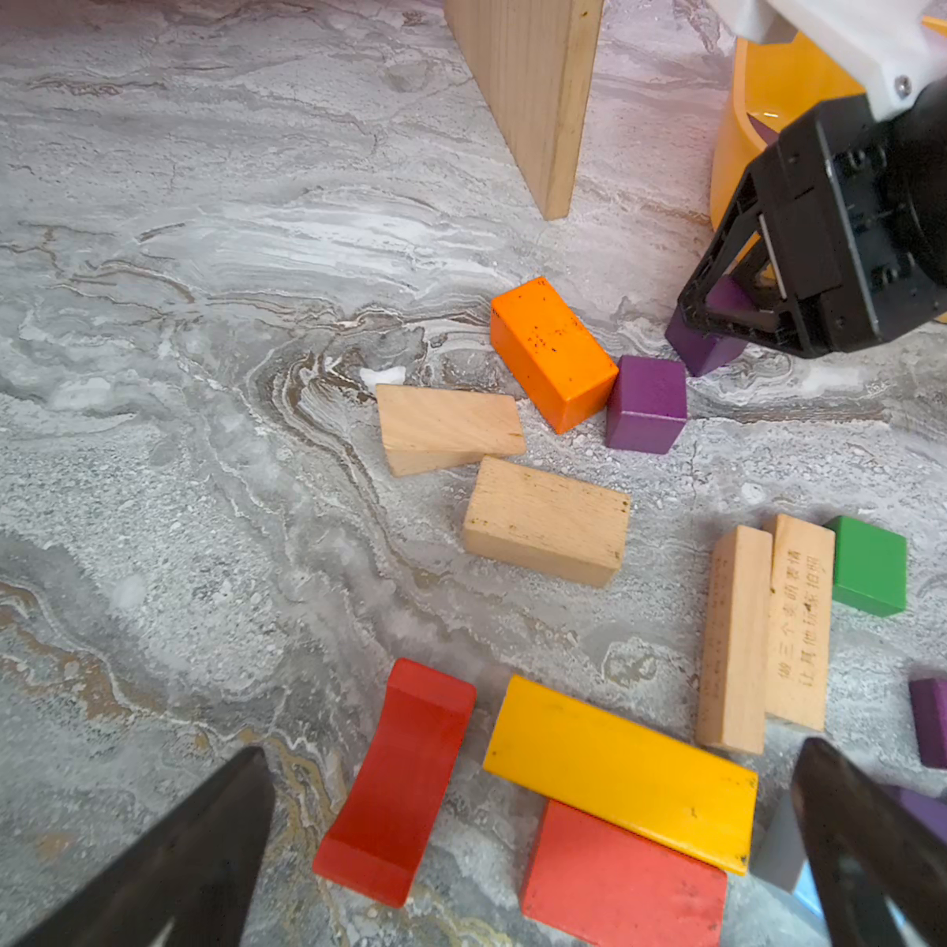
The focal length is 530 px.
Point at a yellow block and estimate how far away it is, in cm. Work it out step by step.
Position in the image: (585, 757)
Endpoints: (496, 722), (752, 825)
Apparent size = √((752 - 496)² + (825 - 722)²) = 276 px
Physical size ≈ 9.0 cm
Distance from the camera = focal length × physical size / apparent size = 530 × 9.0 / 276 = 17.3 cm
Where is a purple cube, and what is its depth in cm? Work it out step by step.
Position in the image: (649, 399)
Endpoints: (609, 400), (687, 409)
Apparent size = √((687 - 609)² + (409 - 400)²) = 79 px
Physical size ≈ 3.3 cm
Distance from the camera = focal length × physical size / apparent size = 530 × 3.3 / 79 = 22.1 cm
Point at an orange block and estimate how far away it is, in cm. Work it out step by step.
Position in the image: (554, 357)
Endpoints: (516, 377), (585, 327)
Apparent size = √((585 - 516)² + (377 - 327)²) = 85 px
Physical size ≈ 3.7 cm
Distance from the camera = focal length × physical size / apparent size = 530 × 3.7 / 85 = 23.1 cm
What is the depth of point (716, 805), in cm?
17.7
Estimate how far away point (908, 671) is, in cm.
21.7
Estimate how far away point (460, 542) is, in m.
0.222
